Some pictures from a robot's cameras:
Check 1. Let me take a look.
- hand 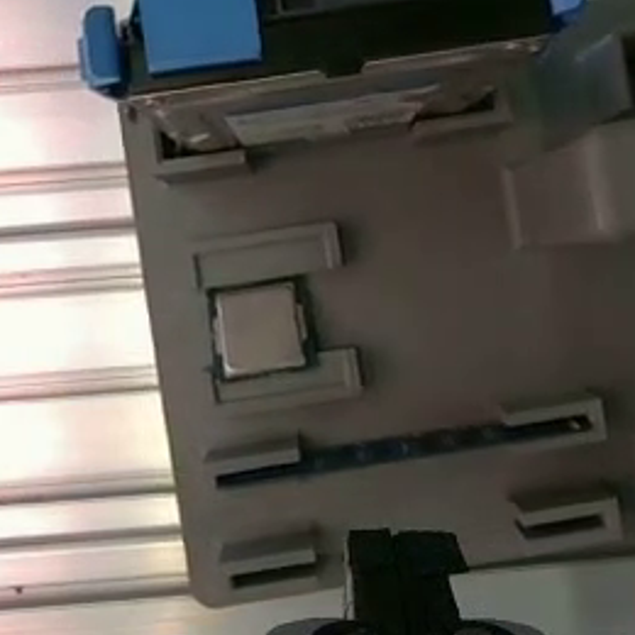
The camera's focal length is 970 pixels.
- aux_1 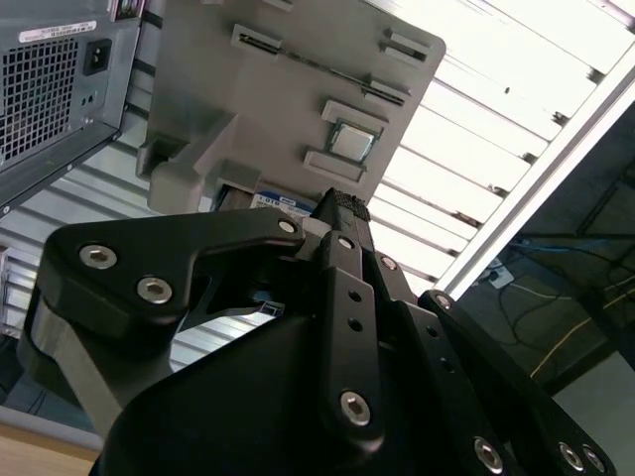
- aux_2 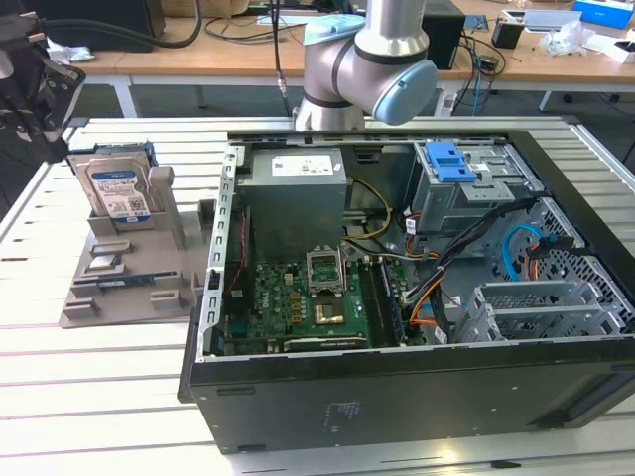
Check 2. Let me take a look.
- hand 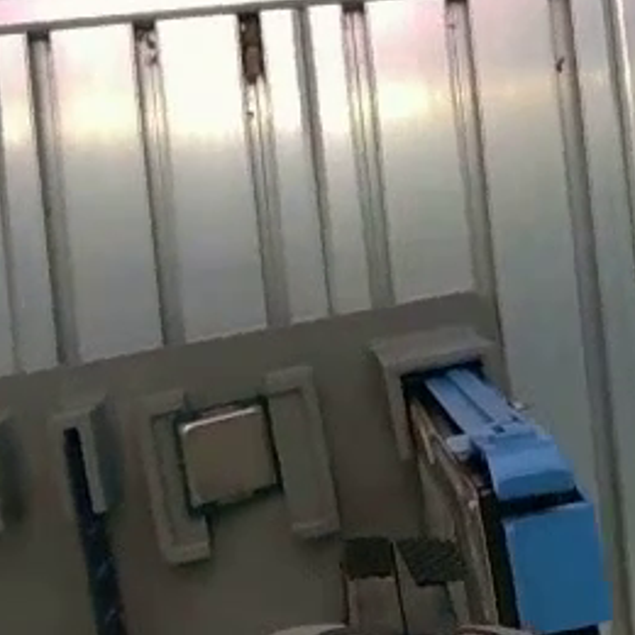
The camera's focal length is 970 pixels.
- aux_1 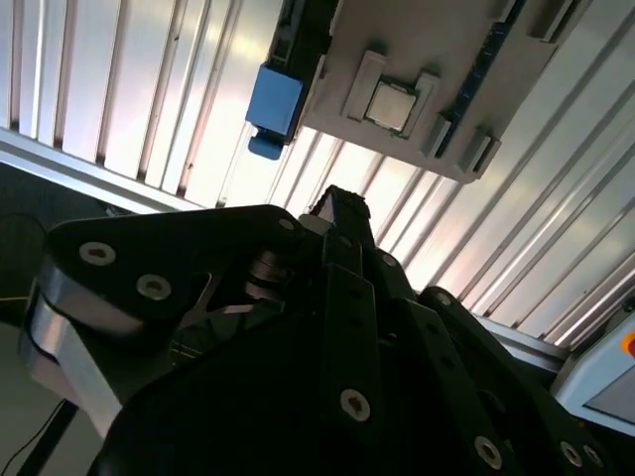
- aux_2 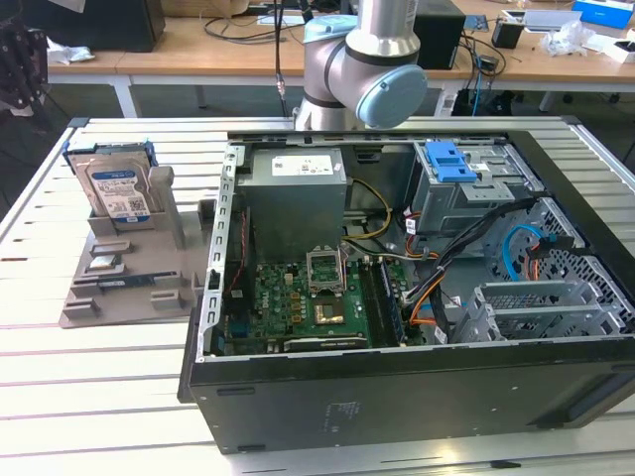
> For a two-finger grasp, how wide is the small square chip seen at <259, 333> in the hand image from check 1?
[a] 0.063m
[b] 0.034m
[b] 0.034m
